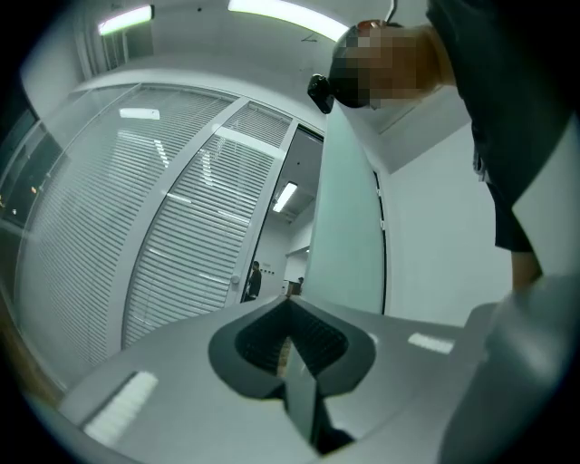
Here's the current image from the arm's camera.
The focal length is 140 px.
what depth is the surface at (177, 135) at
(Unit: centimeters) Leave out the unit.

50.4

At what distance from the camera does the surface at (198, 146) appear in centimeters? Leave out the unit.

53.4

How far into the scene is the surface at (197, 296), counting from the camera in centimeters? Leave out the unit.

38.6

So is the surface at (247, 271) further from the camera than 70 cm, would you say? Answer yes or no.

no

